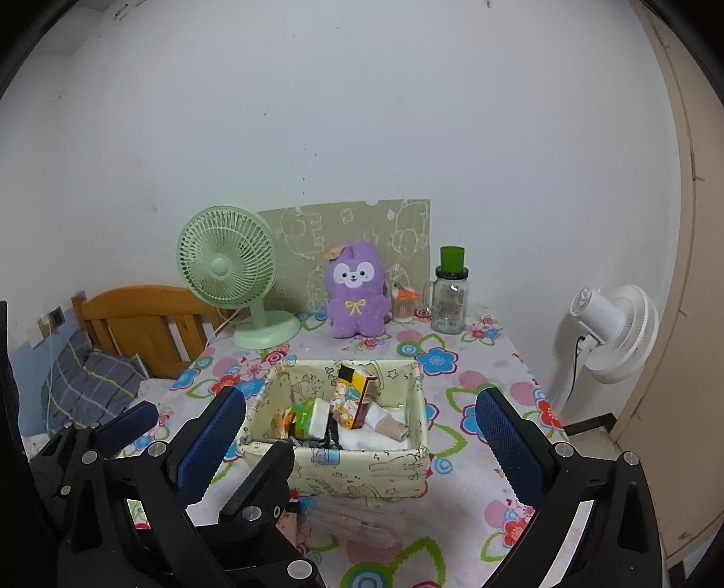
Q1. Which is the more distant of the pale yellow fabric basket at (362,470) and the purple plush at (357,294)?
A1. It's the purple plush.

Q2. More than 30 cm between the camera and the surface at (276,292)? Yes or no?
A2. yes

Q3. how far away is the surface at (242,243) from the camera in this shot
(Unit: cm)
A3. The surface at (242,243) sits about 46.2 cm away.

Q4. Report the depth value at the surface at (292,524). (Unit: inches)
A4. It's 9.2 in away.

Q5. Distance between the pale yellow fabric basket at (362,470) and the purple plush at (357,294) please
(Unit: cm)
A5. The distance is about 40.4 cm.

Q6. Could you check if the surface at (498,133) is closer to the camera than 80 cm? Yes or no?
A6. yes

